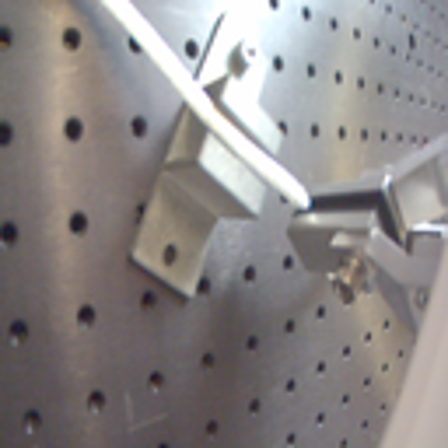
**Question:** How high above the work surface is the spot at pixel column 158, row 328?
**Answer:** 0 in

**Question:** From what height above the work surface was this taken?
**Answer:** 5 in

